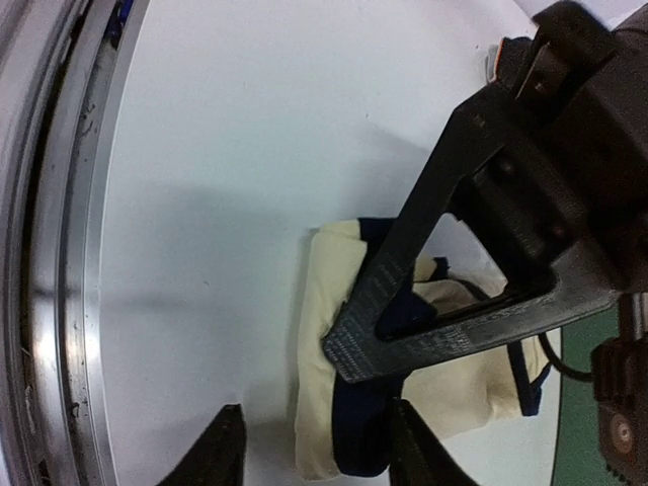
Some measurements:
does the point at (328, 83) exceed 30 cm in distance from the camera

Nope

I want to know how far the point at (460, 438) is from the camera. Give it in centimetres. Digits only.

15.6

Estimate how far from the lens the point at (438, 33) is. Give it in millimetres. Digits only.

222

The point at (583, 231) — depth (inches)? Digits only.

2.6

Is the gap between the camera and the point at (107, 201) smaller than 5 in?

Yep

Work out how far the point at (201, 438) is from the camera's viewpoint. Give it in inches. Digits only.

2.9

